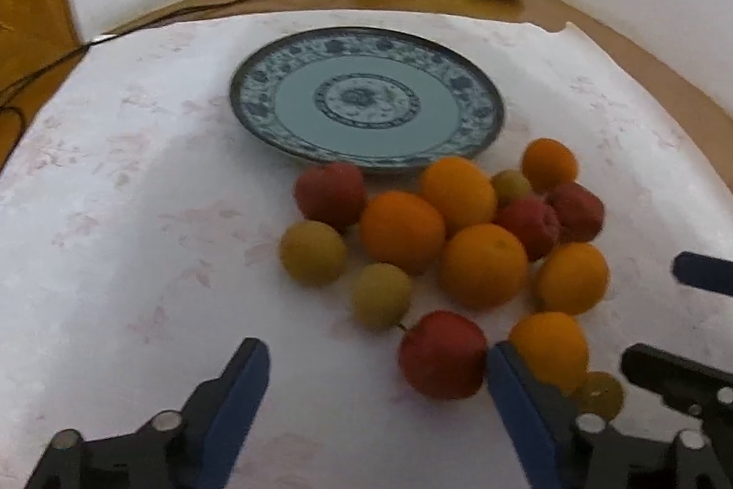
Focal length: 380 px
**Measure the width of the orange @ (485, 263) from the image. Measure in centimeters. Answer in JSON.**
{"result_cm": 3.4}

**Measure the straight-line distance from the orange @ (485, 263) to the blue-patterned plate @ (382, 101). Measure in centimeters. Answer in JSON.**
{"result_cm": 14.5}

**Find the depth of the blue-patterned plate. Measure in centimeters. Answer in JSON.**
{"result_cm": 23.6}

